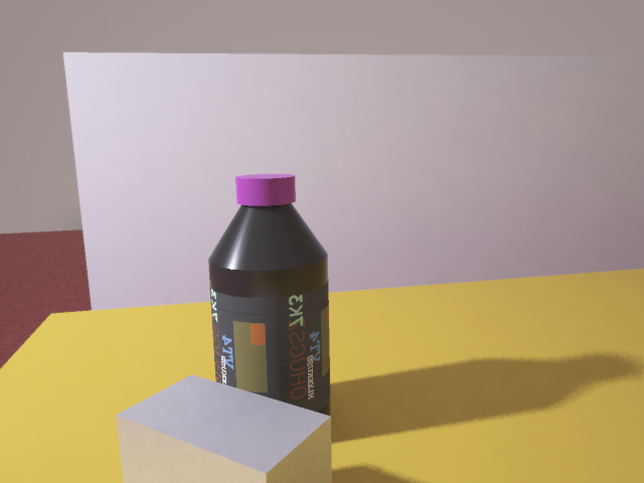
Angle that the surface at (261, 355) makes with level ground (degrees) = 90
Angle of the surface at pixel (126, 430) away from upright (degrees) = 0
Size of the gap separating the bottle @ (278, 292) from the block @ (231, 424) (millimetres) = 34
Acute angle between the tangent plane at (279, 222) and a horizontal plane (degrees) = 56
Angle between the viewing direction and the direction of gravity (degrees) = 78
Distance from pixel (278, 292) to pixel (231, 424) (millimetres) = 75
